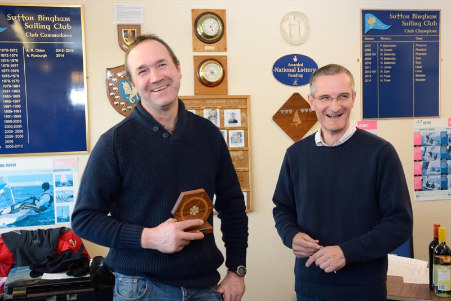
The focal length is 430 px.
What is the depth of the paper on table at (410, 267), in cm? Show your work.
Endpoints: (387, 264), (427, 268)
True span ≈ 22.1 cm
Apparent span = √((427 − 387)² + (268 − 264)²) = 40 px
Depth = focal length × true span ÷ apparent span = 430 × 22.1 ÷ 40 = 237.6 cm
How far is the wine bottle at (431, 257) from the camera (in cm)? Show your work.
Endpoints: (436, 223), (429, 288)
True span ≈ 31.8 cm
Apparent span = √((436 − 429)² + (288 − 223)²) = 65 px
Depth = focal length × true span ÷ apparent span = 430 × 31.8 ÷ 65 = 210.4 cm
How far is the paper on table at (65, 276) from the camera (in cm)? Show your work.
Endpoints: (41, 276), (89, 276)
True span ≈ 28.7 cm
Apparent span = 89 − 41 = 48 px
Depth = focal length × true span ÷ apparent span = 430 × 28.7 ÷ 48 = 257.1 cm
